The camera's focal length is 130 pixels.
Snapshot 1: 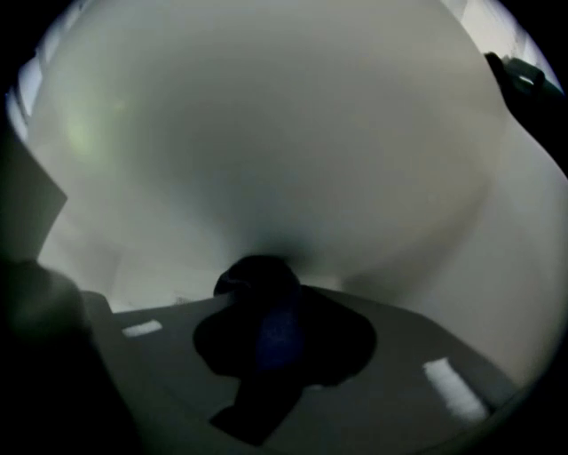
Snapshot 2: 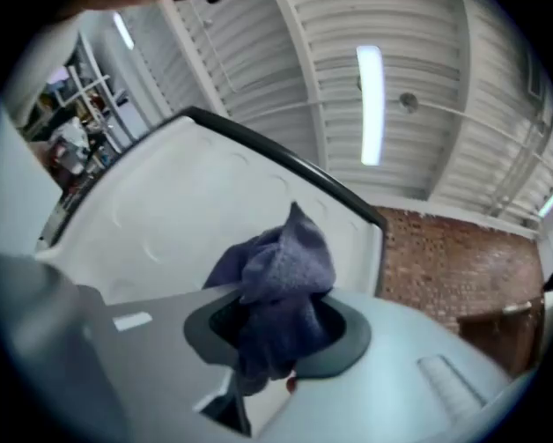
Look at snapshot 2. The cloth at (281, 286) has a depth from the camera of 0.076 meters.
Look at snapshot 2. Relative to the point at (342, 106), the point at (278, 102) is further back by 0.257 meters.
